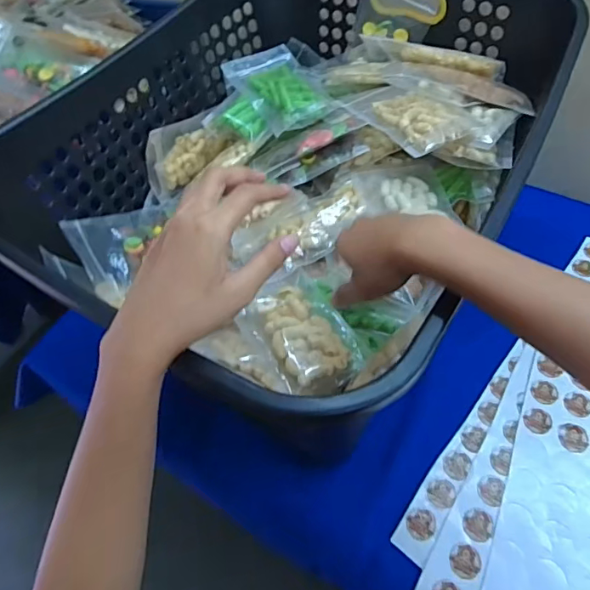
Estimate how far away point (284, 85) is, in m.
0.629
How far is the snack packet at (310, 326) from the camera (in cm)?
46.4
